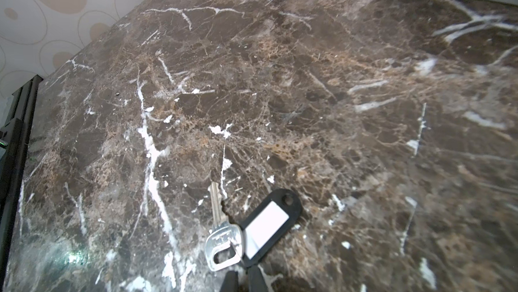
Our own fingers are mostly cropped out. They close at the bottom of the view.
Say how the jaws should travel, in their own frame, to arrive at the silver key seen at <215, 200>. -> 19 millimeters left, then 14 millimeters up, then 44 millimeters forward
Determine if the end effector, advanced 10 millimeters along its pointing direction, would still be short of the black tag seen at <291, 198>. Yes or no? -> Yes
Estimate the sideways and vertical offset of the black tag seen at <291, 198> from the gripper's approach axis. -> 27 millimeters right, then 25 millimeters up
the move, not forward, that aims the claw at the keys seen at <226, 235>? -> 10 millimeters left, then 7 millimeters up
